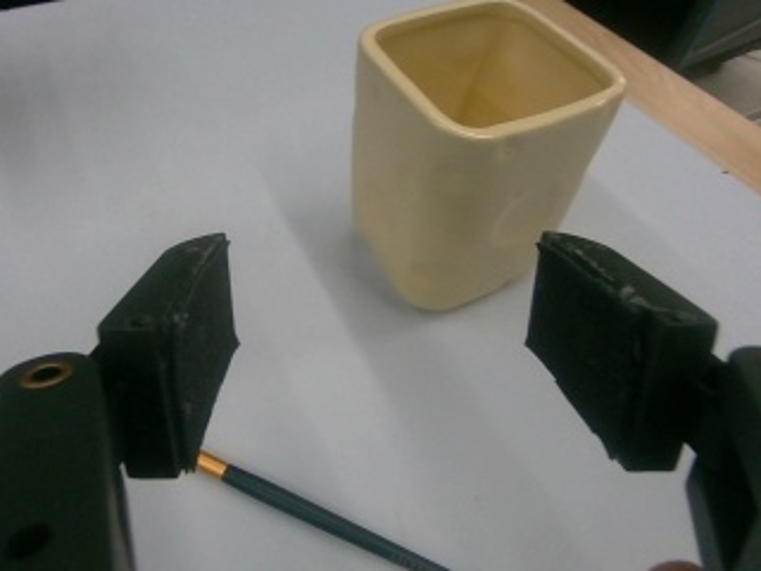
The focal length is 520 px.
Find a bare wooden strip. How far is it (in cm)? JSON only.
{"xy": [745, 153], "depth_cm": 36.8}
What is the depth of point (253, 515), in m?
0.20
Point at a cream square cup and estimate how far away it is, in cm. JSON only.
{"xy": [479, 153], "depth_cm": 17.4}
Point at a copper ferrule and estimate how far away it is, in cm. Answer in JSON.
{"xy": [212, 465], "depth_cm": 20.7}
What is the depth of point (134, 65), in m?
0.39
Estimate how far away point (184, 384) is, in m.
0.08
